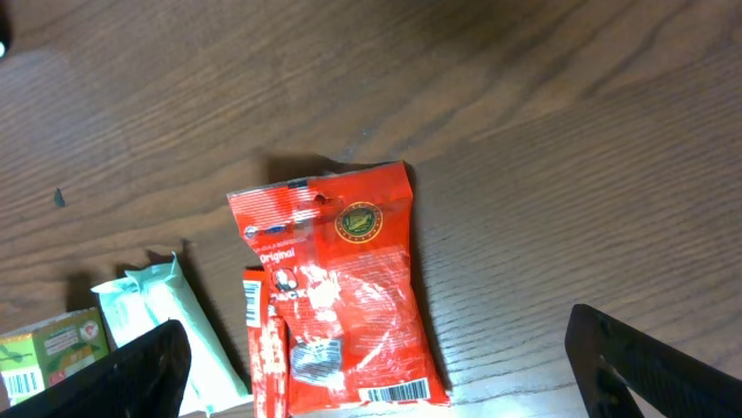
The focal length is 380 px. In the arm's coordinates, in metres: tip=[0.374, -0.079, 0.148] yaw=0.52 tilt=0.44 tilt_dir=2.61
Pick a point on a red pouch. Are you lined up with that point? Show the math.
Red pouch: pixel (267, 325)
Spot straight below the gripper: (423, 249)
Gap right in the image ≈ -0.110 m
Gap up in the image ≈ -0.059 m
Image right, in the arm's axes = (cos(yaw), sin(yaw)) = (cos(0.52), sin(0.52)) = (0.868, 0.497)
Image up, in the arm's axes = (-sin(yaw), cos(yaw)) = (-0.497, 0.868)
Move = gap right × image right + gap up × image up = -0.110 × (0.868, 0.497) + (-0.059) × (-0.497, 0.868) = (-0.066, -0.106) m
New position = tip + move = (0.374, -0.079) + (-0.066, -0.106) = (0.308, -0.185) m
Length of the move = √((-0.066)² + (-0.106)²) = 0.125 m
Lined up (within 0.02 m)? 0.125 ≥ 0.02, so no
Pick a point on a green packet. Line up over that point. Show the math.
Green packet: pixel (48, 350)
Spot straight below the gripper: (423, 249)
Gap right in the image ≈ -0.267 m
Gap up in the image ≈ -0.081 m
Image right, in the arm's axes = (cos(yaw), sin(yaw)) = (cos(0.52), sin(0.52)) = (0.868, 0.497)
Image up, in the arm's axes = (-sin(yaw), cos(yaw)) = (-0.497, 0.868)
Move = gap right × image right + gap up × image up = -0.267 × (0.868, 0.497) + (-0.081) × (-0.497, 0.868) = (-0.191, -0.203) m
New position = tip + move = (0.374, -0.079) + (-0.191, -0.203) = (0.183, -0.282) m
Length of the move = √((-0.191)² + (-0.203)²) = 0.279 m
Lined up already (within 0.02 m)? 0.279 ≥ 0.02, so no
